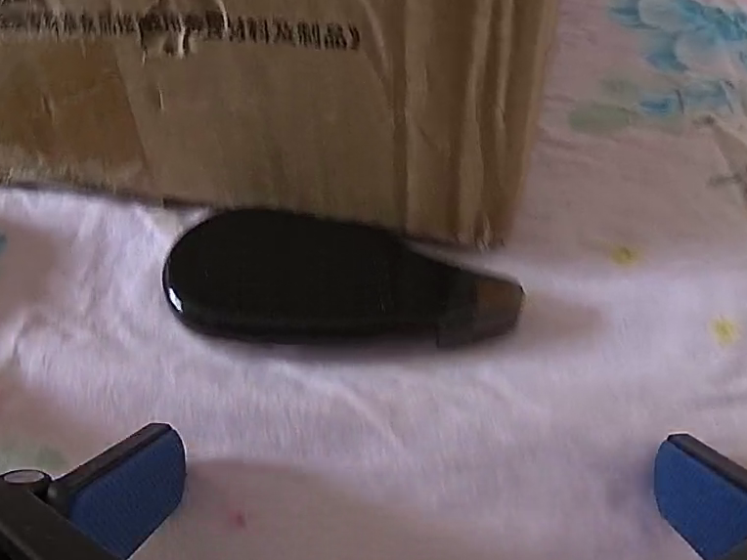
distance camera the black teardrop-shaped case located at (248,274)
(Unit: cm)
17.0
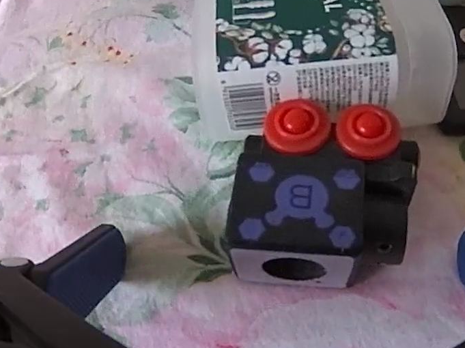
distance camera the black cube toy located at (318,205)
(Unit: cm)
12.9
